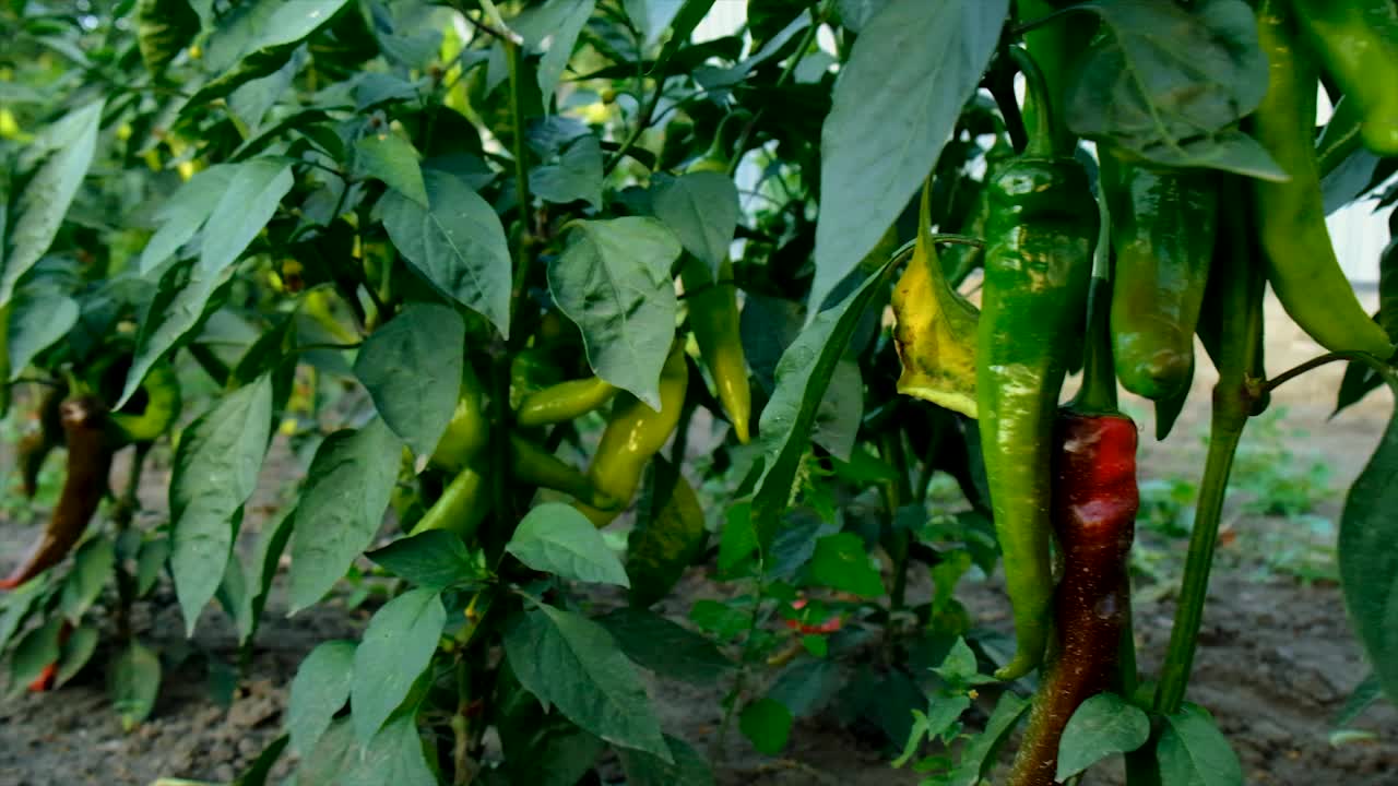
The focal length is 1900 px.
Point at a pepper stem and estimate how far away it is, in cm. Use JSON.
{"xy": [1042, 108], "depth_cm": 56.4}
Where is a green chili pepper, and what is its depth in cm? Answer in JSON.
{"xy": [1032, 354], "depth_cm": 56.4}
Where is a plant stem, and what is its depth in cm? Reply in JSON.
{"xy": [1199, 551], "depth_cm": 59.2}
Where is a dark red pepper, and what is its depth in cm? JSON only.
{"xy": [1083, 551], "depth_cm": 58.2}
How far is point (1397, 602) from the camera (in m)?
0.554
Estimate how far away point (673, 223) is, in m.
0.683
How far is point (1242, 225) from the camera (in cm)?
57.0
